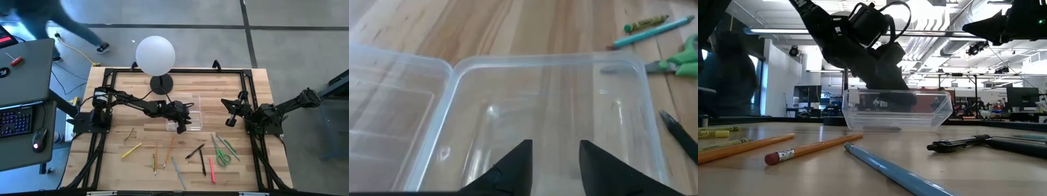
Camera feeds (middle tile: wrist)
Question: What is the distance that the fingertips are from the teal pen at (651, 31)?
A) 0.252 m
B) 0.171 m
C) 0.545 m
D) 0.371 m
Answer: A) 0.252 m

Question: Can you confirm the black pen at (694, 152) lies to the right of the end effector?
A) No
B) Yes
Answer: B) Yes

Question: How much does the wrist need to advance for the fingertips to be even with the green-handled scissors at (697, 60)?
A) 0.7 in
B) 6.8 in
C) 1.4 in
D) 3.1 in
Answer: B) 6.8 in

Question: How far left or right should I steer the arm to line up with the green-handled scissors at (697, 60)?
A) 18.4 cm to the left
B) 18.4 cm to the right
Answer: B) 18.4 cm to the right

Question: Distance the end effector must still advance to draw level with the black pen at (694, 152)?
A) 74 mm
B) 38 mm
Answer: A) 74 mm

